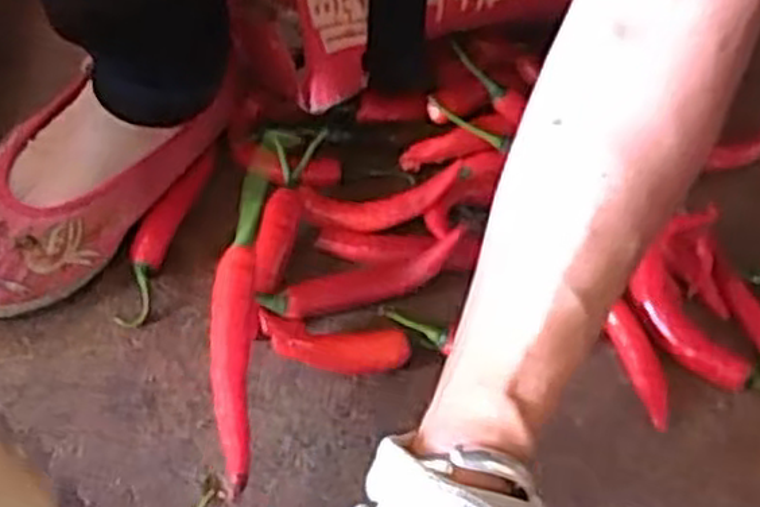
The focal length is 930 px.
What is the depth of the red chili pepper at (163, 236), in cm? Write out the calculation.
Edges: (208, 149), (130, 328)
Actual size ≈ 10.9 cm
Size in the image = √((208 - 130)² + (328 - 149)²) = 195 px
Distance = focal length × actual size / size in the image = 930 × 10.9 / 195 = 52.0 cm
